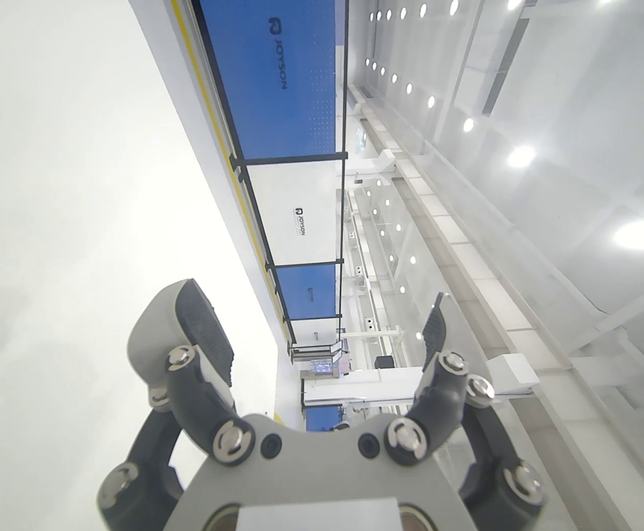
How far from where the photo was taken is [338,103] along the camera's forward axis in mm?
2046

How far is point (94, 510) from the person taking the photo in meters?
0.177

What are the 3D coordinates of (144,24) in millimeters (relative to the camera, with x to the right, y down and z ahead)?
(-895, -1211, 1203)

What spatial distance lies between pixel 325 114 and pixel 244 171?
0.904m

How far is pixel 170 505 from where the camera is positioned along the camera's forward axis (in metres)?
0.058

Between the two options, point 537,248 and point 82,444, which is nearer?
point 82,444

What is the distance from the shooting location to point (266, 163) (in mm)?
2264

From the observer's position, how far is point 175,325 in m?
0.085

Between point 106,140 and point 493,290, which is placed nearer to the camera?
point 106,140

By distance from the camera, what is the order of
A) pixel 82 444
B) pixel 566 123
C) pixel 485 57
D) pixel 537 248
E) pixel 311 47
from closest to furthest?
pixel 82 444
pixel 311 47
pixel 566 123
pixel 537 248
pixel 485 57

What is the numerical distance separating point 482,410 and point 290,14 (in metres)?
2.383

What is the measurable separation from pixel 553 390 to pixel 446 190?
3813mm

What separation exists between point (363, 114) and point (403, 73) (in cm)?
135.0

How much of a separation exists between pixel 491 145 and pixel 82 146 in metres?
4.955

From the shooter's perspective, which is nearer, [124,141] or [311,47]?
[124,141]

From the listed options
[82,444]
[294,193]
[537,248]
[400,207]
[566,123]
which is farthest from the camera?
[400,207]

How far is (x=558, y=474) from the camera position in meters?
2.520

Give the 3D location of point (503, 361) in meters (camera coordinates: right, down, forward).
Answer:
(2.457, 1.308, 3.030)

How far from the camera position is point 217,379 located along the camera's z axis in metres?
0.080

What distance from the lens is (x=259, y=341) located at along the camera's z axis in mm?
720

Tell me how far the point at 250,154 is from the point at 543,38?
384.6 centimetres

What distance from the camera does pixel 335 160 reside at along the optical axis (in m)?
2.262

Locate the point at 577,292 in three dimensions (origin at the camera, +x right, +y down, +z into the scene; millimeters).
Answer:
(3143, 325, 2781)
